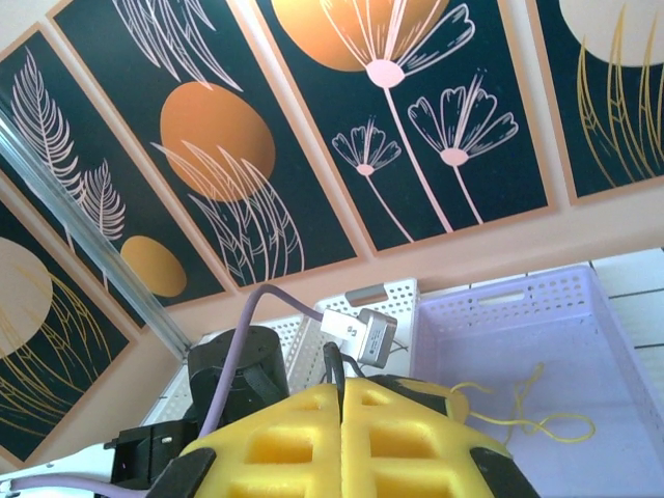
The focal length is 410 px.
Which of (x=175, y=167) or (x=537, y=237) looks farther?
(x=175, y=167)

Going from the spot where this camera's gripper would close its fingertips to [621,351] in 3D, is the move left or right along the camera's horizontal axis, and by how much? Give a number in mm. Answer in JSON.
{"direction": "right", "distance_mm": 336}

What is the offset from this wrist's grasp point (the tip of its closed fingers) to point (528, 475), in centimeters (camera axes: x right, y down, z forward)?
(21.9, 21.6, 36.3)

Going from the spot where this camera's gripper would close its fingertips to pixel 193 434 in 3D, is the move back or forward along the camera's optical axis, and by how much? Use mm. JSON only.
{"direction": "forward", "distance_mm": 231}

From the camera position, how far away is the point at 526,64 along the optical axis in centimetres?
56.6

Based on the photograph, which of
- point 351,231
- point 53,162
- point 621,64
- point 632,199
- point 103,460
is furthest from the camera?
point 53,162

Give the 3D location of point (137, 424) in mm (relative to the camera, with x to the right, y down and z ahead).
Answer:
(-433, 382, 906)

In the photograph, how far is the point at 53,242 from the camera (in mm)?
896

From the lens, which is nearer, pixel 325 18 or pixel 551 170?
pixel 325 18

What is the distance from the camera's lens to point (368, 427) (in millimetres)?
70

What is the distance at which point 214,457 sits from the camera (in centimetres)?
6.2

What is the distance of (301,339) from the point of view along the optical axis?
726 mm

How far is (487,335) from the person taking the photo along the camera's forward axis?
0.65 meters

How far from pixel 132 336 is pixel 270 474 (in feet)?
3.54

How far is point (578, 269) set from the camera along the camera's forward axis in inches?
22.30

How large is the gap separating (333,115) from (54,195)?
66.7 centimetres

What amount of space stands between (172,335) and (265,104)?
691 mm

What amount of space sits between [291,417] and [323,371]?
0.70 m

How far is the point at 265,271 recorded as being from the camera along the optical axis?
2.963 feet

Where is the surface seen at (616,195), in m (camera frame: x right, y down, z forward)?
(0.445, -0.090, 0.634)

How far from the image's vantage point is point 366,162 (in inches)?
27.74

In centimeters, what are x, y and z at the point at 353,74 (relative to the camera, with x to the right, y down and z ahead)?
(3.3, -27.5, 62.8)

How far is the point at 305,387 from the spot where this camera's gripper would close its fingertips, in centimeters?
63.3

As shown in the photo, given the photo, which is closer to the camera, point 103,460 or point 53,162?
point 103,460

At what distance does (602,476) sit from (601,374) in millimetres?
134

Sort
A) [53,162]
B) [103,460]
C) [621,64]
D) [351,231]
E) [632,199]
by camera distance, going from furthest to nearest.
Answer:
1. [53,162]
2. [351,231]
3. [632,199]
4. [621,64]
5. [103,460]

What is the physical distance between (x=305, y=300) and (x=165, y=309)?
40.5cm
